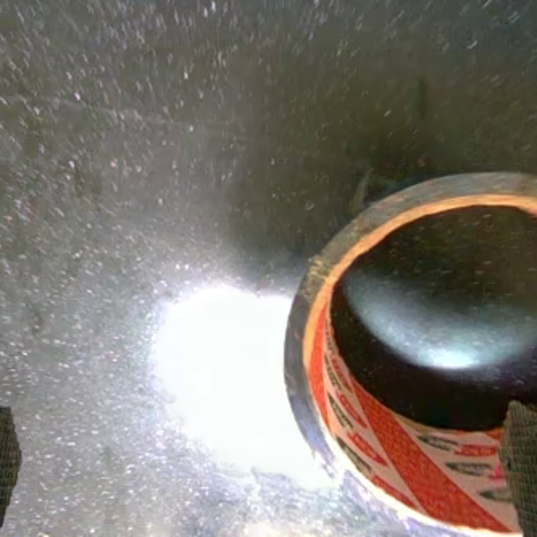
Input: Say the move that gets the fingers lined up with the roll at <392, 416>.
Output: Right 3.9cm, down 4.7cm.
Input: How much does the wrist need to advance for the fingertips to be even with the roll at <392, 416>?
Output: Approx. 4.6cm.
